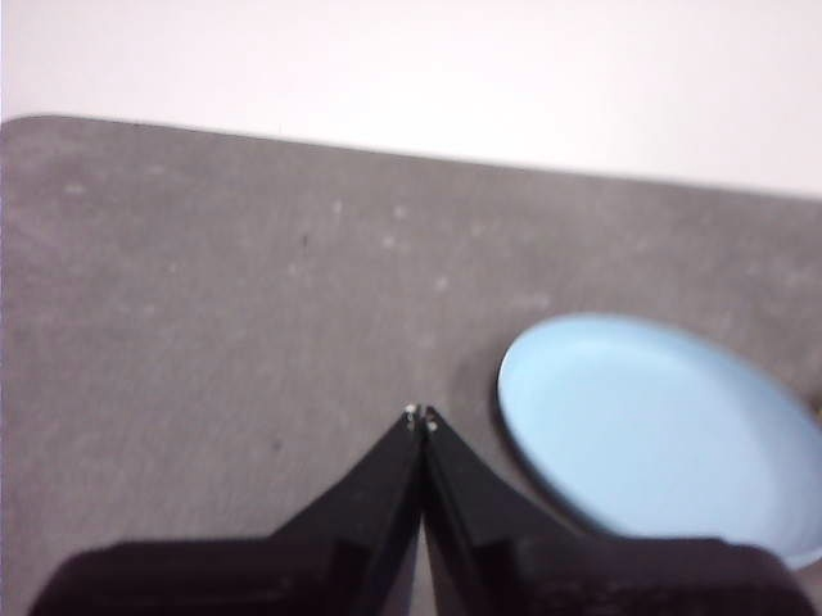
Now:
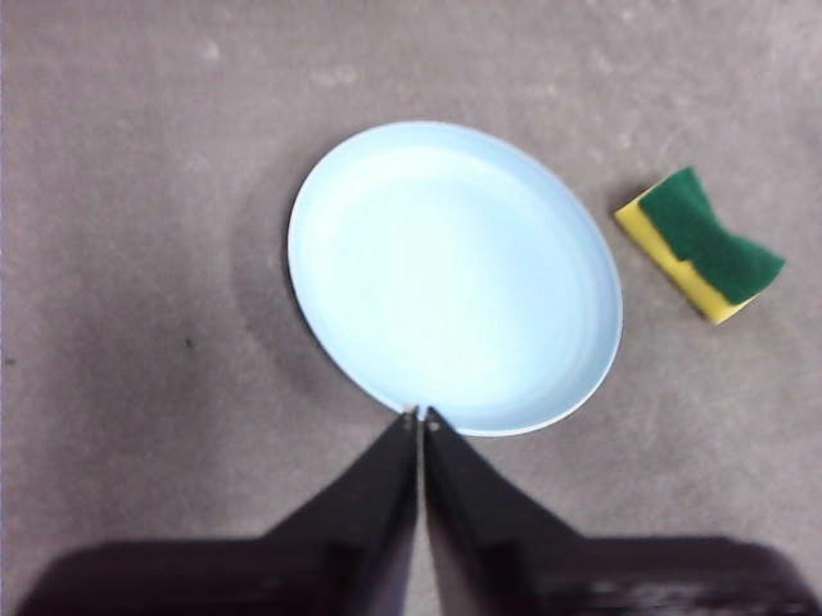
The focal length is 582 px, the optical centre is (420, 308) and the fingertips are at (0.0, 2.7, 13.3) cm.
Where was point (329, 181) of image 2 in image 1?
[531, 353]
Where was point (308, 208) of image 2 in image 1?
[514, 368]
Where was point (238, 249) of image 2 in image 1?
[455, 400]
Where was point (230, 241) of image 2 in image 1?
[448, 392]
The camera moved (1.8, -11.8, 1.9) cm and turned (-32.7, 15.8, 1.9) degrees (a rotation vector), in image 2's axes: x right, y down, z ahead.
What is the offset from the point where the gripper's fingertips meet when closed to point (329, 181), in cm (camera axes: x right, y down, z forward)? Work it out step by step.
In image 1: (531, 353)
Lens distortion: small
With the camera's turn undone = (531, 353) rotated by (32.7, -15.8, -1.9) degrees = (364, -7)
Shift in y = -7 - 181 = -188 px
Pixels from centre = -7 - 308 = -315 px
Depth = (focal length · move down - pixels from centre · move ahead) / shift = (582 · (-11.8) - (-315) · 1.9) / (-188) = (-6867.6 - (-598.5)) / (-188) = -6269.1 / (-188) = 33.3 cm
Right of the camera = (x - centre x) · depth / focal length = (329 - 420) · 33.3 / 582 = -5.2 cm
Down from the camera = (y - centre y) · depth / focal length = (181 - 308) · 33.3 / 582 = -7.3 cm
Offset = (right, down, depth) - fingertips = (-5.2, -7.3, 33.3) - (0.0, 2.7, 13.3) = (-5.2, -10.0, 20.0) cm
Between the fingers? no
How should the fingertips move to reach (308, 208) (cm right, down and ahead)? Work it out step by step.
In image 1: (514, 368)
Lens distortion: small
With the camera's turn undone = (514, 368) rotated by (32.7, -15.8, -1.9) degrees = (345, 11)
Shift in y = 11 - 208 = -197 px
Pixels from centre = 11 - 308 = -297 px
Depth = (focal length · move down - pixels from centre · move ahead) / shift = (582 · (-11.8) - (-297) · 1.9) / (-197) = (-6867.6 - (-564.3)) / (-197) = -6303.3 / (-197) = 32.0 cm
Right of the camera = (x - centre x) · depth / focal length = (308 - 420) · 32.0 / 582 = -6.2 cm
Down from the camera = (y - centre y) · depth / focal length = (208 - 308) · 32.0 / 582 = -5.5 cm
Offset = (right, down, depth) - fingertips = (-6.2, -5.5, 32.0) - (0.0, 2.7, 13.3) = (-6.2, -8.2, 18.7) cm
Between the fingers? no
